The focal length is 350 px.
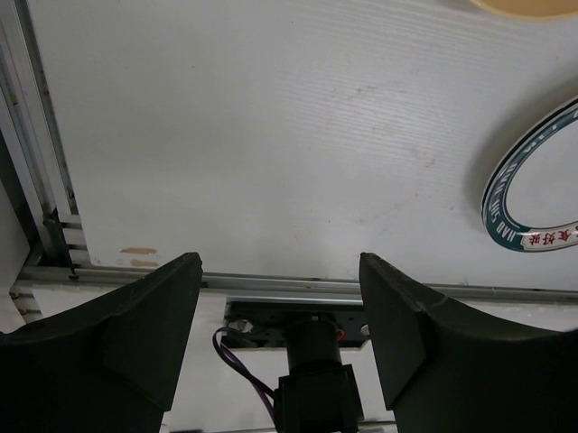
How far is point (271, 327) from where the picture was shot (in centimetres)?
44.6

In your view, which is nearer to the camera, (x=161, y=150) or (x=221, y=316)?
(x=161, y=150)

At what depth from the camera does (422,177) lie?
0.993ft

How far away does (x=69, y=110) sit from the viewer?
23.1 centimetres

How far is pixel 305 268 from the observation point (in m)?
0.373

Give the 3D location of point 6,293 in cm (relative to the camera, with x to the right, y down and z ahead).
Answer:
(-28.0, 7.1, 34.4)

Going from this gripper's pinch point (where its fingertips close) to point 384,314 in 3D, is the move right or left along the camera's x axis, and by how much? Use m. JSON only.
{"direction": "right", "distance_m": 0.035}

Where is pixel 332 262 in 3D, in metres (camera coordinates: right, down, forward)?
(0.043, 0.042, 0.371)

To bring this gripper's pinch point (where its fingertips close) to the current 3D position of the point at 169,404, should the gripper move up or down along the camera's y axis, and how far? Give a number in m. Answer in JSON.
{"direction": "down", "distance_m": 0.043}

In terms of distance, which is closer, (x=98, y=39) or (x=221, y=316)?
(x=98, y=39)

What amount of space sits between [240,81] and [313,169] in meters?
0.090

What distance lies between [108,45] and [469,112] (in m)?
0.249

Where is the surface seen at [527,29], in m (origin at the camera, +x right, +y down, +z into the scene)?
(0.152, -0.124, 0.224)

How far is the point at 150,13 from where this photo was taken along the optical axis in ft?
0.648

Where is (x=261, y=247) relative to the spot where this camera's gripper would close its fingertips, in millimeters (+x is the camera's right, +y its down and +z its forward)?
(-23, 9, 194)

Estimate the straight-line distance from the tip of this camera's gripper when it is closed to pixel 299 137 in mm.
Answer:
139

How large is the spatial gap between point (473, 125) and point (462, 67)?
0.052m

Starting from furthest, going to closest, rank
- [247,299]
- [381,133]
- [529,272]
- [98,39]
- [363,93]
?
[529,272] > [247,299] > [381,133] > [363,93] > [98,39]

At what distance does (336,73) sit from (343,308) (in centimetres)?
29.4

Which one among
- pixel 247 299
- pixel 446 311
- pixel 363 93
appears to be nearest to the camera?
pixel 446 311

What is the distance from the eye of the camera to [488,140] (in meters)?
0.282

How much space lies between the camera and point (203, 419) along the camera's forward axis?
664 mm

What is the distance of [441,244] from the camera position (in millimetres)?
371

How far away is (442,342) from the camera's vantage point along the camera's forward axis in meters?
0.067

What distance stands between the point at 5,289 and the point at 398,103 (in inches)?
15.63

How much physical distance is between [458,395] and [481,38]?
0.788ft

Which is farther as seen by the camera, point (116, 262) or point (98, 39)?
point (116, 262)
